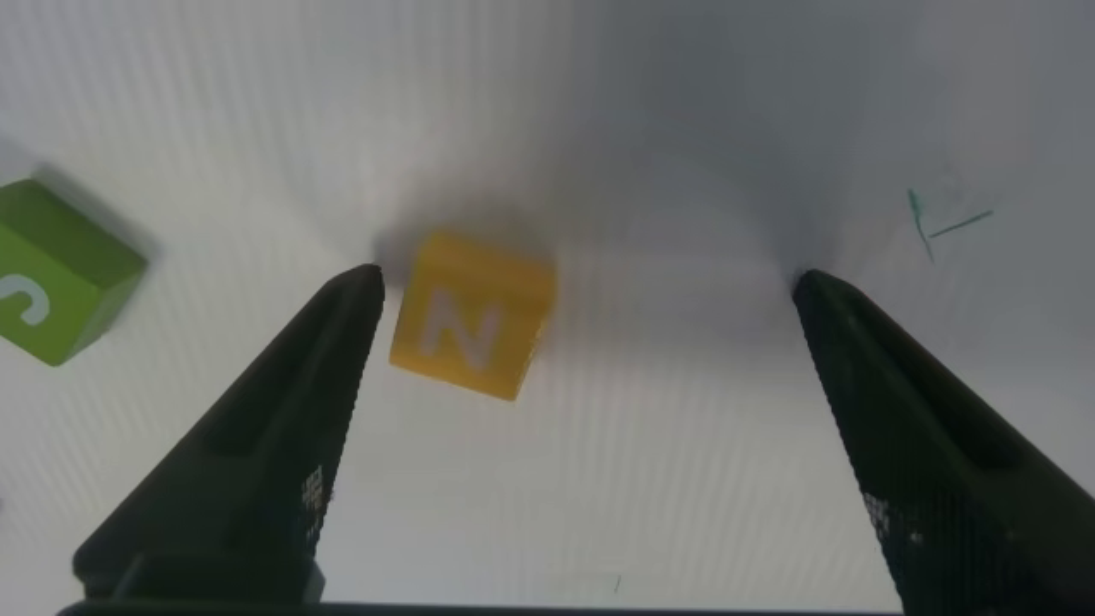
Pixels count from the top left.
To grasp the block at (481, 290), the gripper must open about 0.03 metres.
